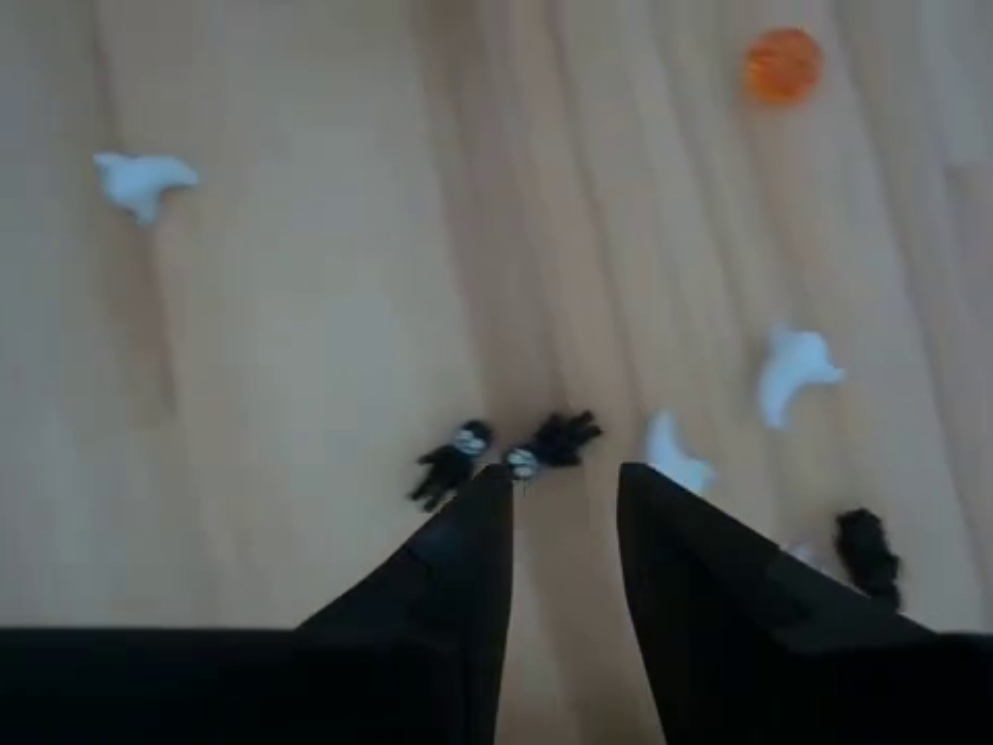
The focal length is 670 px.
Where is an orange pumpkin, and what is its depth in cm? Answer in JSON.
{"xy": [783, 61], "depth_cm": 21.7}
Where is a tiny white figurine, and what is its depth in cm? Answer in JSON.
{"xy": [139, 176], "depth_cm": 23.9}
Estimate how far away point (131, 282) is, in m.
0.24
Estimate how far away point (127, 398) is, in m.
0.24
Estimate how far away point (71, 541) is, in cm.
24.3
